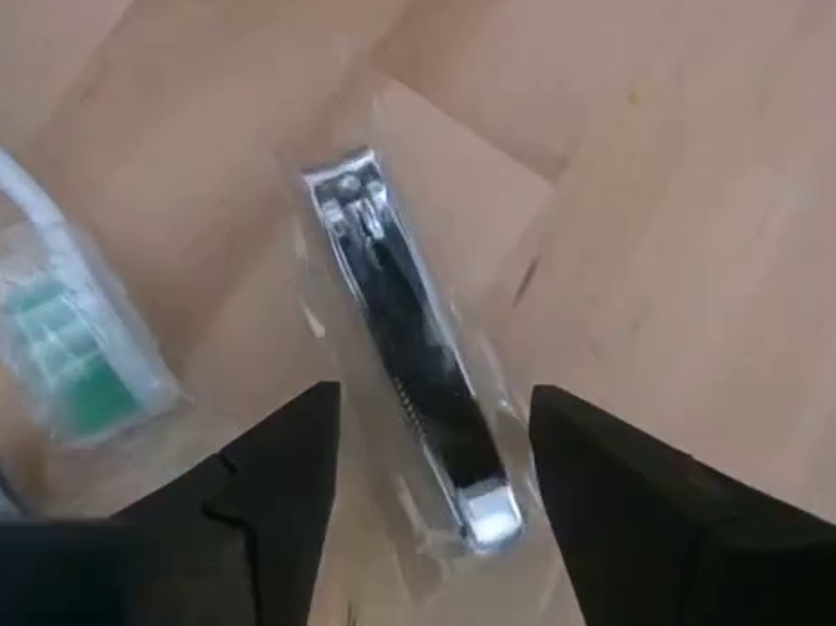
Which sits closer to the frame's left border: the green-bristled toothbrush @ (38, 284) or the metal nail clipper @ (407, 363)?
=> the green-bristled toothbrush
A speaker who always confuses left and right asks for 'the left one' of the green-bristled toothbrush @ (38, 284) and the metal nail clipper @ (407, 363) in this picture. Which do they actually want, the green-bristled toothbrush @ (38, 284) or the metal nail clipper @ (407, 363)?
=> the metal nail clipper
